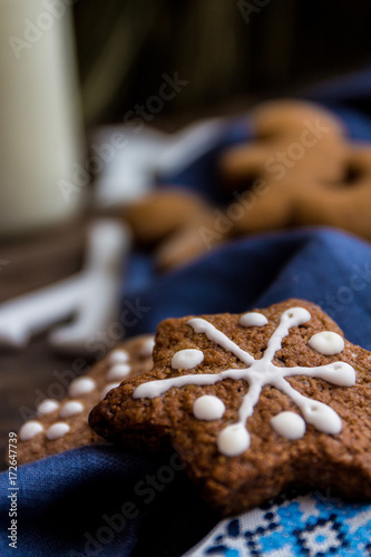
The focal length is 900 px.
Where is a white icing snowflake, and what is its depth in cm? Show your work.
Pixel: (261, 379)
Edges: (143, 383), (350, 386)
Size in pixels = sqrt((350 - 143)**2 + (386 - 383)**2) = 207 px
Actual size ~ 4.3 cm
Distance from the camera = focal length * actual size / size in pixels = 900 * 4.3 / 207 = 18.7 cm
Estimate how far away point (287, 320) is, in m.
0.203
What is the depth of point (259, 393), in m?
0.185
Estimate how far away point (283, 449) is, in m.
0.177
